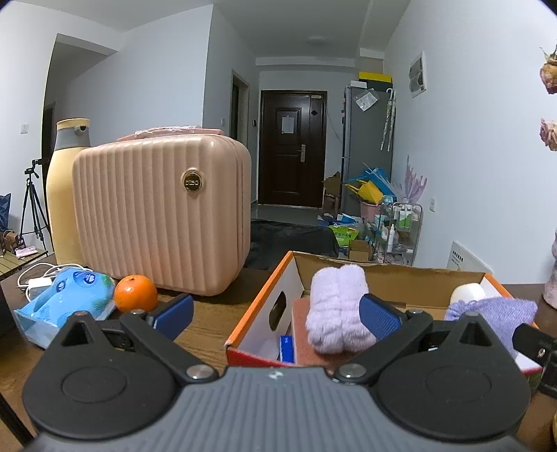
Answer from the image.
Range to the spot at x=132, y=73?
About 91.0 in from the camera.
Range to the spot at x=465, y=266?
About 41.3 in from the camera.
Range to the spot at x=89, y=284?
About 10.9 in from the camera.
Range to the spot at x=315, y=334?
About 7.2 in from the camera.
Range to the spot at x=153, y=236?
About 13.6 in from the camera.
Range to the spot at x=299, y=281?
About 15.6 in from the camera.
